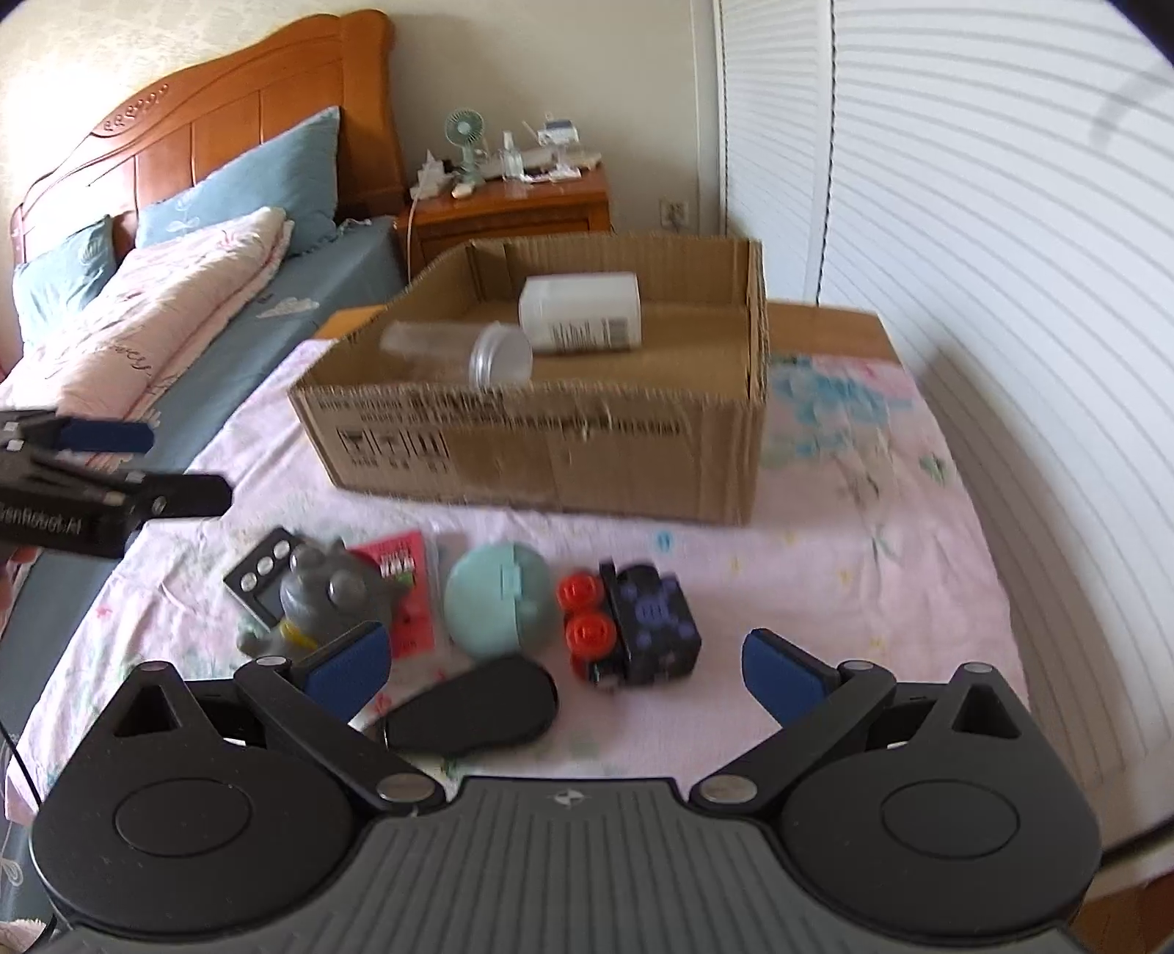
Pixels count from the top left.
<question>Would the carved wooden headboard at (193, 120) appear on the right or left if this photo were shown unmirrored?
(A) left
(B) right</question>
<answer>A</answer>
<question>To tow the carved wooden headboard at (193, 120) toward the nearer side edge of the picture, do you pull it left?
(A) yes
(B) no</question>
<answer>A</answer>
